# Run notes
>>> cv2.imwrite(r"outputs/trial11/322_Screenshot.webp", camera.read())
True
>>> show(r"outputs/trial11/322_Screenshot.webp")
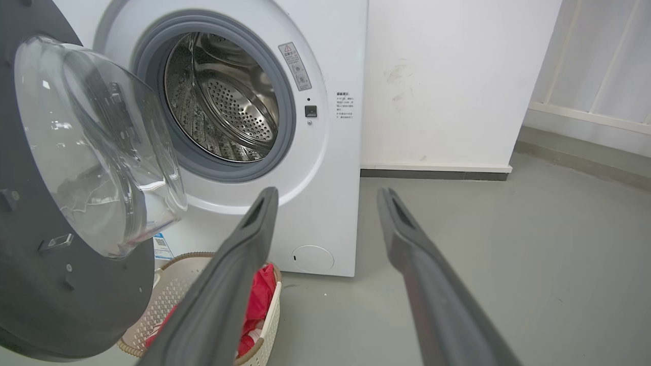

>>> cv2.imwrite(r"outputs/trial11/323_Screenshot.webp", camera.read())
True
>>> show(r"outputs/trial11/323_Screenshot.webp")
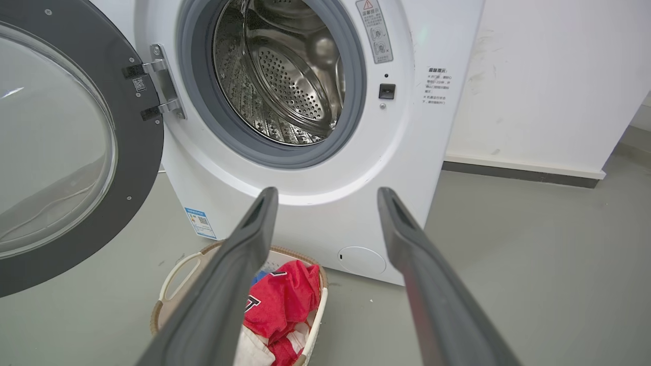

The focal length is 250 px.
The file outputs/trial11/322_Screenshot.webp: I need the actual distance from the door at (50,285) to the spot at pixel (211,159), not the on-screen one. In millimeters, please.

453 millimetres

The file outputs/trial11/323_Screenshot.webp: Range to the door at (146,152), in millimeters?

467 millimetres

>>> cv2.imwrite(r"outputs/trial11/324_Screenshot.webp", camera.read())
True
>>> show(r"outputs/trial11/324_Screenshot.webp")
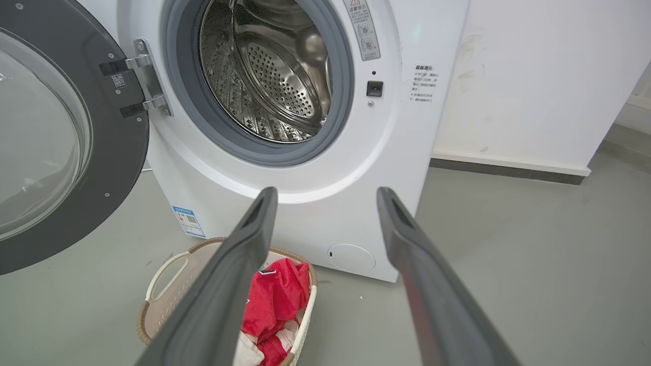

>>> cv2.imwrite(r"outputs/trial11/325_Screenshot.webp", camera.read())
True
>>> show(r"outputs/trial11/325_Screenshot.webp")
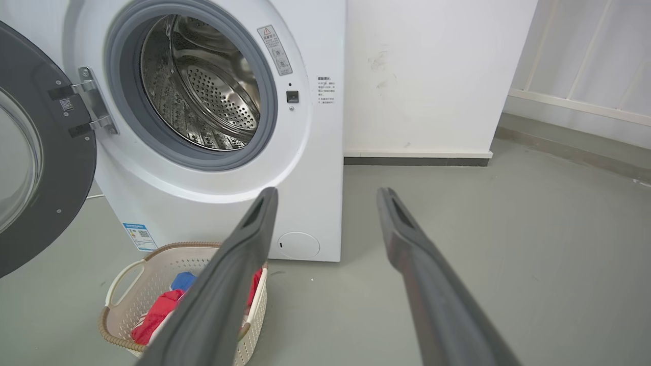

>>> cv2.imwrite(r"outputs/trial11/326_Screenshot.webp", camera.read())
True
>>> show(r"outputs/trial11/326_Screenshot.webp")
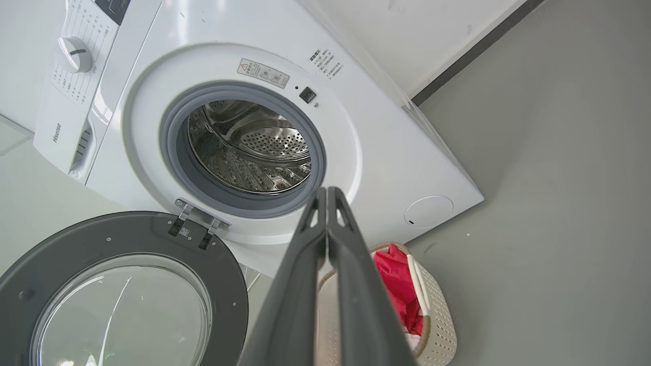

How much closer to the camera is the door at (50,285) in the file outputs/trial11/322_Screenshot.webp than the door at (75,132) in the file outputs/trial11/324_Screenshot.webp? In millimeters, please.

190 millimetres

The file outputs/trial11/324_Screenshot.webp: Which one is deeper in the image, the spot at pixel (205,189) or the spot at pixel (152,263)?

the spot at pixel (152,263)

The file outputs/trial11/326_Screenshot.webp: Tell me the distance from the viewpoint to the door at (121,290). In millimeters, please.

476 millimetres

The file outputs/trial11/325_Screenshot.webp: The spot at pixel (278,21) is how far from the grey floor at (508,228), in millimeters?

906 millimetres

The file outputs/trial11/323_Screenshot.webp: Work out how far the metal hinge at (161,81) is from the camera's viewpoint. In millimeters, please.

462 millimetres

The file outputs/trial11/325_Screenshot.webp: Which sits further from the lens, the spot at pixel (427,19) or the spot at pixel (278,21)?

the spot at pixel (427,19)

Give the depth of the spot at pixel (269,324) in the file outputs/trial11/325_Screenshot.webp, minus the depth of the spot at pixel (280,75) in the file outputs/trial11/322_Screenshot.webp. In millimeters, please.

148 millimetres

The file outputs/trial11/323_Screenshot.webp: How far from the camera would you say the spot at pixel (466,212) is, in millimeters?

832 millimetres

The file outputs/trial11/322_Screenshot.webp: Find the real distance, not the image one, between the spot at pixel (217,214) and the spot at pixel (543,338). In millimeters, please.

818 millimetres

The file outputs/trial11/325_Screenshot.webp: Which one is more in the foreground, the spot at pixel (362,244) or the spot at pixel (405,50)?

the spot at pixel (362,244)

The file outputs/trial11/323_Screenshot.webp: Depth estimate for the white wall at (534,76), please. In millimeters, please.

769 millimetres

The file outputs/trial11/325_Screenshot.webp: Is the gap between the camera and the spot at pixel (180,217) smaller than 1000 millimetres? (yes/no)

yes

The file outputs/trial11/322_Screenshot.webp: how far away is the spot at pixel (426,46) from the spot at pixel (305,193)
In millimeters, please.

736 millimetres

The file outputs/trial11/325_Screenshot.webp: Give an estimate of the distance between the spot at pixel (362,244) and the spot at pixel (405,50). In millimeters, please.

718 millimetres

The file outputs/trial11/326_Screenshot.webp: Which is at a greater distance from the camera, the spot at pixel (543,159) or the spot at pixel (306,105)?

the spot at pixel (543,159)

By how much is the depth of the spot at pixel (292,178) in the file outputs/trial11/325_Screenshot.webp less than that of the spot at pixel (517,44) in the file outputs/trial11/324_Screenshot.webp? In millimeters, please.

192 millimetres

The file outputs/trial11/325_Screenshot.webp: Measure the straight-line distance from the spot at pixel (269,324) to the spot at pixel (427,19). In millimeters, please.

1064 millimetres

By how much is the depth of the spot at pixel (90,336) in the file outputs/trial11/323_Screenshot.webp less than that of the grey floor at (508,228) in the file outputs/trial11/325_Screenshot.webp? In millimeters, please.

283 millimetres

